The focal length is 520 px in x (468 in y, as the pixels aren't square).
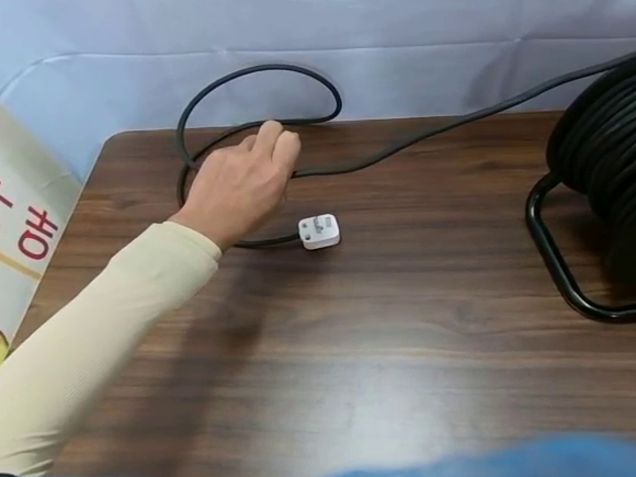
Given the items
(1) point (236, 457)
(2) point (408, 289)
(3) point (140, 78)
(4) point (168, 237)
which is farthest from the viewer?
(3) point (140, 78)

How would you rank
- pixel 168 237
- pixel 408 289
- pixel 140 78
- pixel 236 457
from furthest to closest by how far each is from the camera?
pixel 140 78 > pixel 408 289 > pixel 236 457 > pixel 168 237

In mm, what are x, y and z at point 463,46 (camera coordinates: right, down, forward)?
(173, -254, 601)

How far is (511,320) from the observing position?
54.7cm

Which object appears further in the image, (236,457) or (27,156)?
(27,156)

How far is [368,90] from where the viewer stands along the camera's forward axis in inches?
26.50

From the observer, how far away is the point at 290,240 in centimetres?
65.4

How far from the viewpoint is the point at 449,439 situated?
0.493m

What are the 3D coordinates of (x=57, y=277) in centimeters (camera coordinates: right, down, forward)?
(-33.3, 5.5, 70.2)

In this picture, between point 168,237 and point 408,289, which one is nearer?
point 168,237

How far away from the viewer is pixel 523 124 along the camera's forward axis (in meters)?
0.698

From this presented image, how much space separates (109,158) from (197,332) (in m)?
0.399

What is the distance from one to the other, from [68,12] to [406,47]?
1.310ft

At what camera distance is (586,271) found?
552 mm

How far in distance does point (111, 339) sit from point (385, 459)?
0.907ft

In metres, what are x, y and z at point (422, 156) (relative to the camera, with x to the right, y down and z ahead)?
(0.143, -0.126, 0.706)

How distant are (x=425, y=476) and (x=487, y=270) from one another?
244 mm

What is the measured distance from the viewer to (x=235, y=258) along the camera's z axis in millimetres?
660

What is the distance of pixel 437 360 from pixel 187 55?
1.658ft

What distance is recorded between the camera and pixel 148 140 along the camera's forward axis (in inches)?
33.93

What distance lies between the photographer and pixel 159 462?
0.535 meters

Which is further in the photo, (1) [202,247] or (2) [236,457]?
(2) [236,457]

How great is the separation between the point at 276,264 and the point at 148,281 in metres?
0.240
